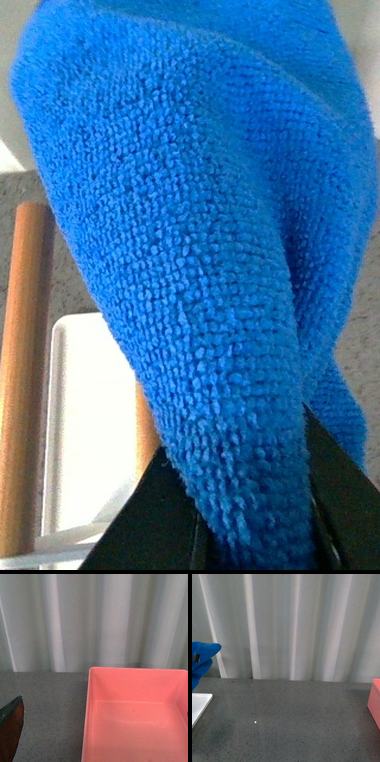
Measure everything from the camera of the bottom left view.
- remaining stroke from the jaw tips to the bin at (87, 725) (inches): 7
